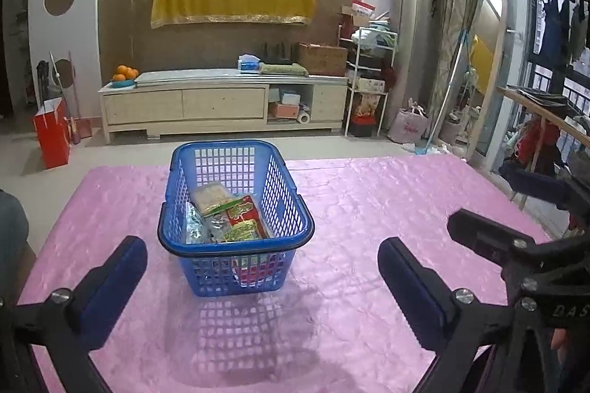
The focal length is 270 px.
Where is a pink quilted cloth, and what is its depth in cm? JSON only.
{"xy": [322, 355], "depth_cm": 26.0}
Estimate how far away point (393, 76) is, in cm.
173.4
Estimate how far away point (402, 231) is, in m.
0.461
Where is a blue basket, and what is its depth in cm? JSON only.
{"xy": [250, 166], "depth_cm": 50.3}
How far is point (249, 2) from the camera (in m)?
1.656
